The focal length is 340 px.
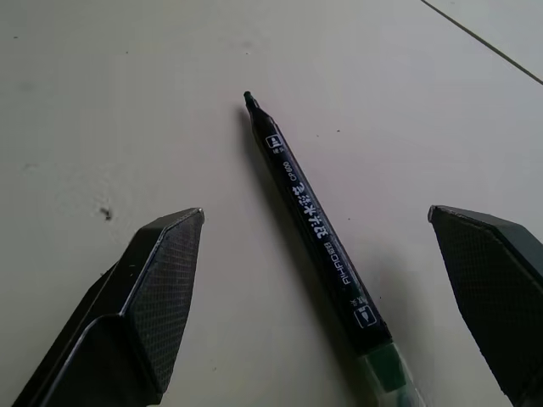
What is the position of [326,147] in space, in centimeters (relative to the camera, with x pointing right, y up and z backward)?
(2.4, 2.3, -13.5)

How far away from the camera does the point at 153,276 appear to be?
66mm

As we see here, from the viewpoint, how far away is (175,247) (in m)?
0.08

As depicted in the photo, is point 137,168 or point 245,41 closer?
point 137,168

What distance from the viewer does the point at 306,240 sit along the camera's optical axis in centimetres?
10.9

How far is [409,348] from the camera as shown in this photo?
9.7 cm

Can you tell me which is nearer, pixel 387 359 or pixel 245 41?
pixel 387 359

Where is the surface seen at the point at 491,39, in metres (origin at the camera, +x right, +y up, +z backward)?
(0.120, 0.088, -0.177)

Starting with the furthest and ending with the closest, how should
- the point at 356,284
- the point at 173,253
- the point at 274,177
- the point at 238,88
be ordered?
1. the point at 238,88
2. the point at 274,177
3. the point at 356,284
4. the point at 173,253

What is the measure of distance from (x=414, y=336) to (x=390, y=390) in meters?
0.02

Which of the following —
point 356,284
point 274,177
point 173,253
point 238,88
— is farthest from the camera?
point 238,88

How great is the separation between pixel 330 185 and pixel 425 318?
55 millimetres

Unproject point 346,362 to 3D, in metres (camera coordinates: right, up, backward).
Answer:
(0.023, -0.046, -0.096)

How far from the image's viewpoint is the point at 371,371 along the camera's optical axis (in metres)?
0.09

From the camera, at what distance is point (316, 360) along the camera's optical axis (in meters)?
0.10

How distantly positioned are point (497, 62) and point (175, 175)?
16.9 cm

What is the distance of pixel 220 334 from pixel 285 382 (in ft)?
0.07

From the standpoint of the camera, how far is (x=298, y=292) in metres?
0.11

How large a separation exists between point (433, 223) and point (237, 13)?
0.490ft

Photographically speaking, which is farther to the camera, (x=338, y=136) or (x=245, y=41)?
(x=245, y=41)

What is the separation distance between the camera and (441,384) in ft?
0.30

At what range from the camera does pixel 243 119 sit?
142 millimetres

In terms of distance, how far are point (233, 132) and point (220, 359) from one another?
0.09 m
